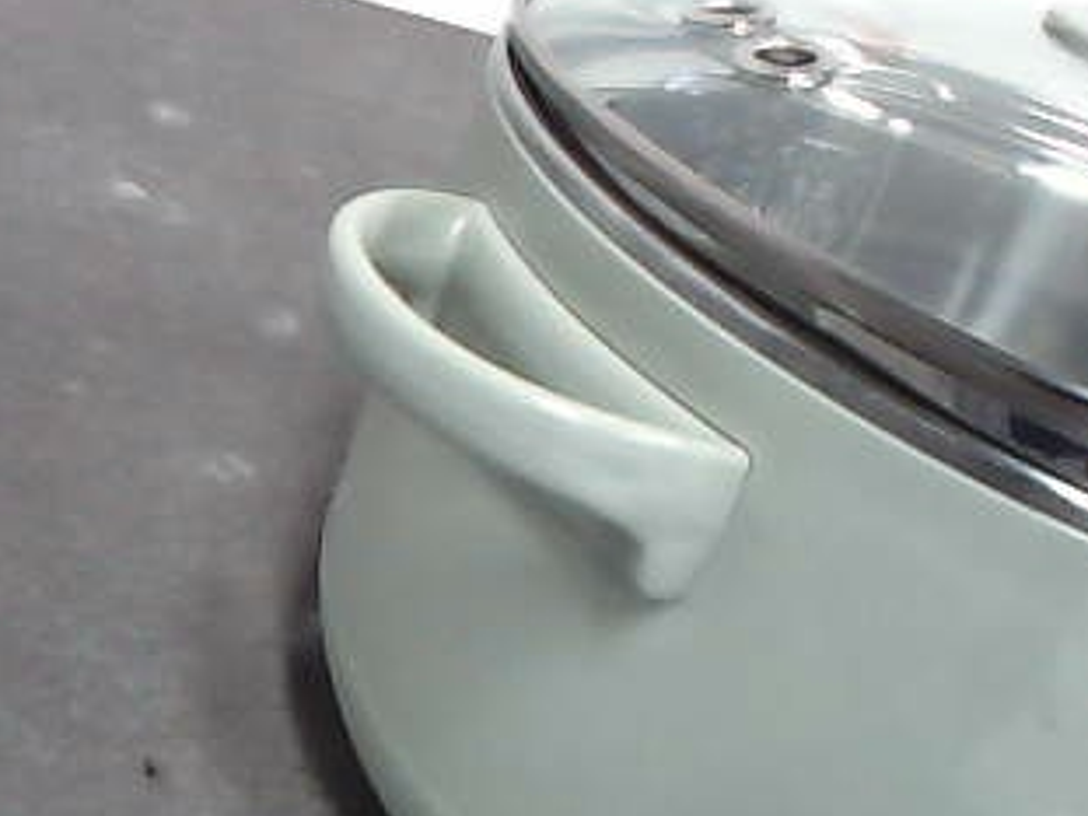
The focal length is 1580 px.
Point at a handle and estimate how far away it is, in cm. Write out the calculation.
Pixel: (428, 274)
Endpoints: (339, 213), (705, 559)
Span in pixels = √((705 − 339)² + (559 − 213)²) = 504 px
True span ≈ 7.1 cm
Distance = focal length × true span ÷ span in pixels = 1580 × 7.1 ÷ 504 = 22.3 cm
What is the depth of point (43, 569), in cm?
33.2
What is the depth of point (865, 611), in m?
0.20
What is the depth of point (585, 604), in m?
0.23
